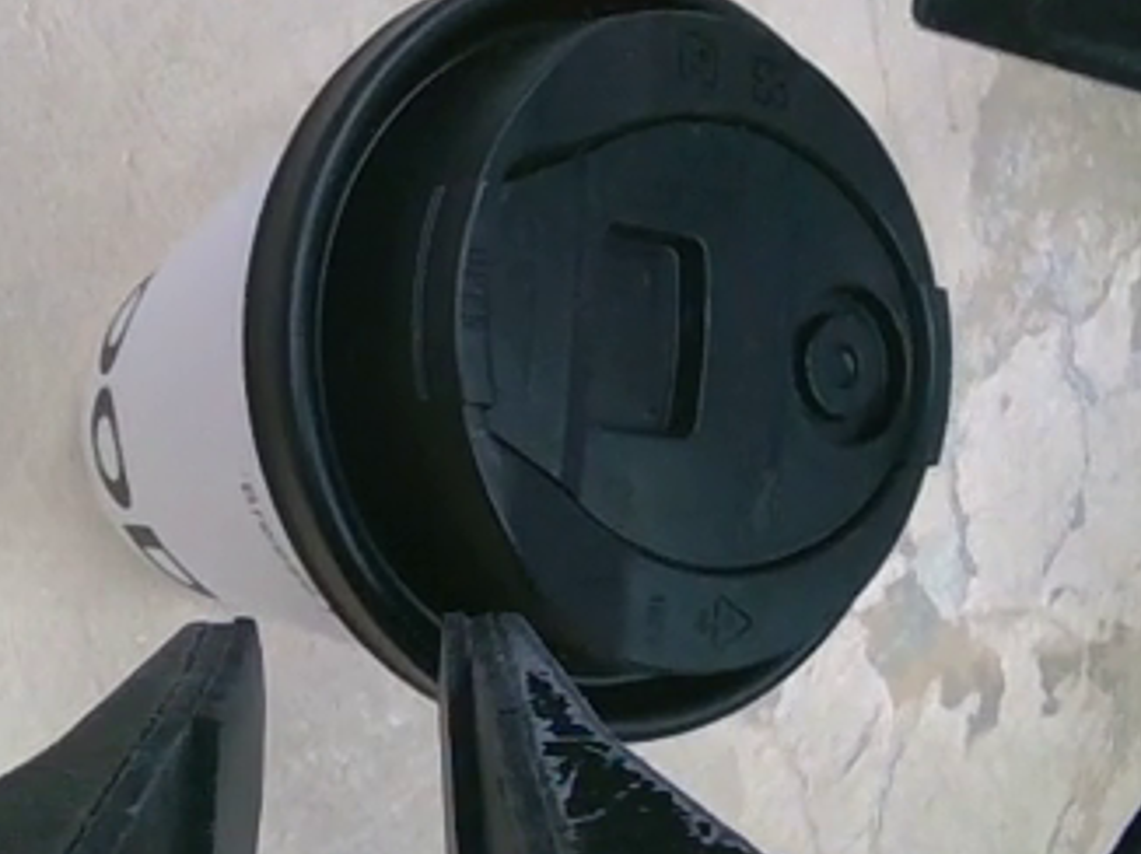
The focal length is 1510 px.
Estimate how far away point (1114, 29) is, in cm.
13.6
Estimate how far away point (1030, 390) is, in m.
0.377
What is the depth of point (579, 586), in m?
0.148
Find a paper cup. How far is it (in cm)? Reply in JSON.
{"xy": [519, 365], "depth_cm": 14.6}
